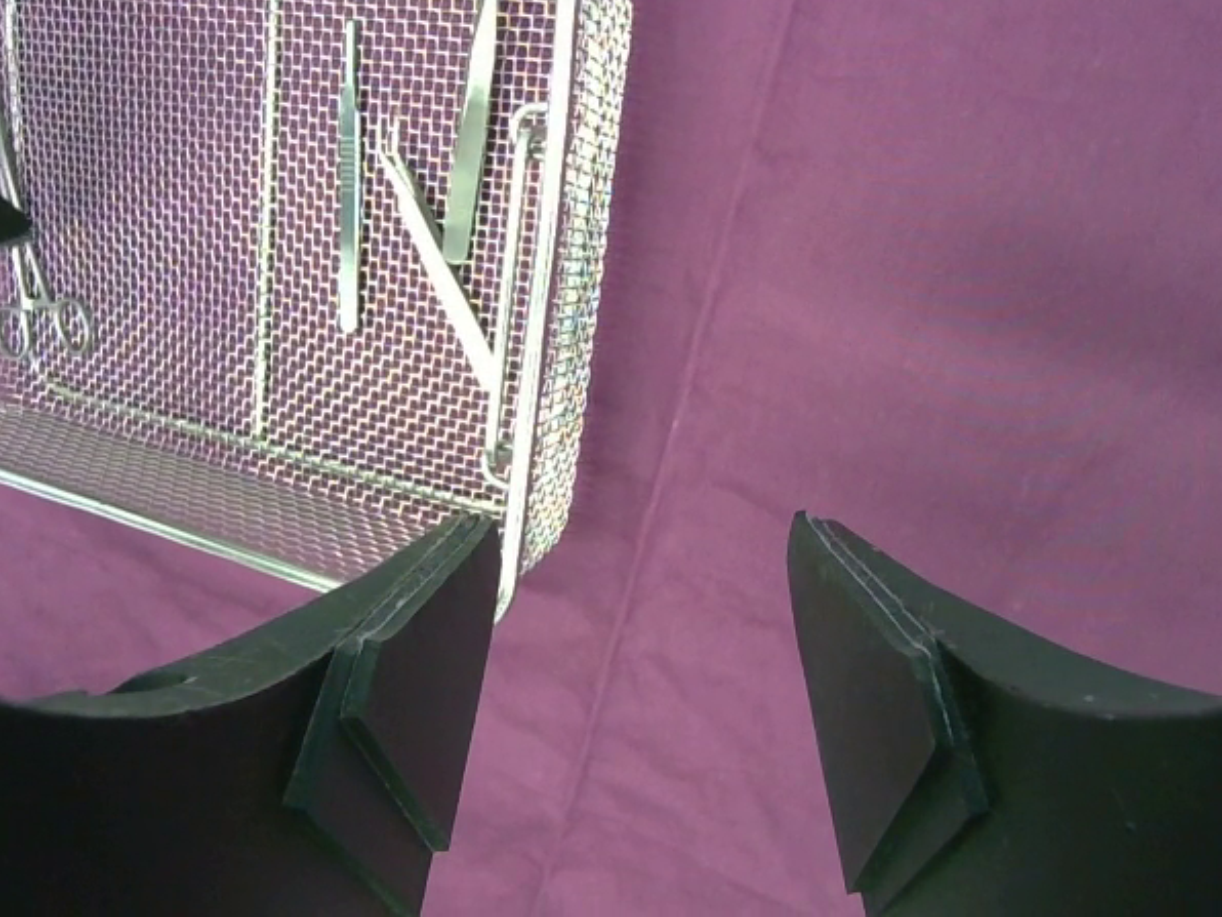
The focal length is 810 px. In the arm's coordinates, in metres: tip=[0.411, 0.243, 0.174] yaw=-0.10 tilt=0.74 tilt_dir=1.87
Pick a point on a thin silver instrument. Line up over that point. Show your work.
Thin silver instrument: pixel (70, 316)
Going straight down, the gripper lands at: (781, 390)
Offset right in the picture ≈ -0.360 m
Offset up in the picture ≈ 0.018 m
Picture right, in the arm's axes = (cos(yaw), sin(yaw)) = (cos(-0.10), sin(-0.10)) = (0.995, -0.100)
Picture up, in the arm's axes = (-sin(yaw), cos(yaw)) = (0.100, 0.995)
Move = offset right × picture right + offset up × picture up = -0.360 × (0.995, -0.100) + 0.018 × (0.100, 0.995) = (-0.356, 0.054) m
Goal = tip + move = (0.411, 0.243) + (-0.356, 0.054) = (0.055, 0.297) m
Length of the move = √((-0.356)² + 0.054²) = 0.360 m
Lined up before the move (within 0.02 m)? 0.360 ≥ 0.02, so no
